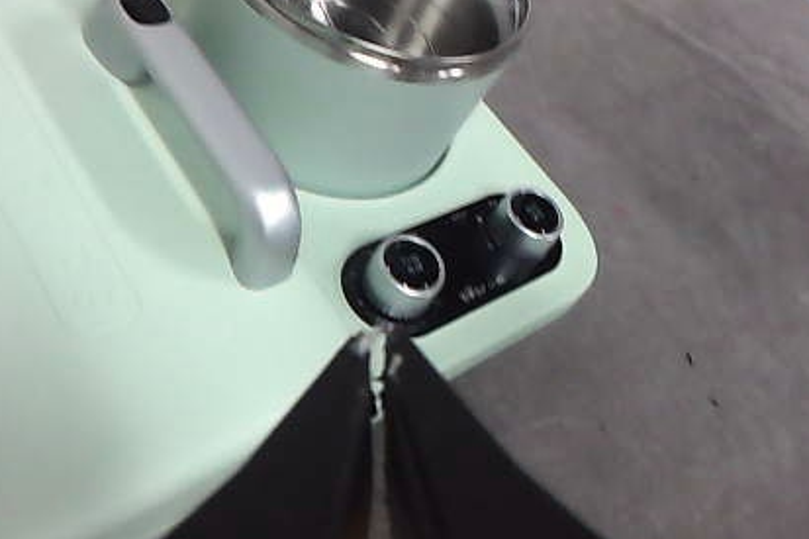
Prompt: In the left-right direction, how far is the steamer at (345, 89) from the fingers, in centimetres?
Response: 1.4 centimetres to the left

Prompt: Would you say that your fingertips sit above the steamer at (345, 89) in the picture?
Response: no

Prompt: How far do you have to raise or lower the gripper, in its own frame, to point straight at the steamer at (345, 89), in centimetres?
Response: 3.6 centimetres down

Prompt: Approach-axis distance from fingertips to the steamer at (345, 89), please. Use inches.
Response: 10.0 inches

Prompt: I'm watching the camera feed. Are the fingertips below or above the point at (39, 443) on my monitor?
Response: above

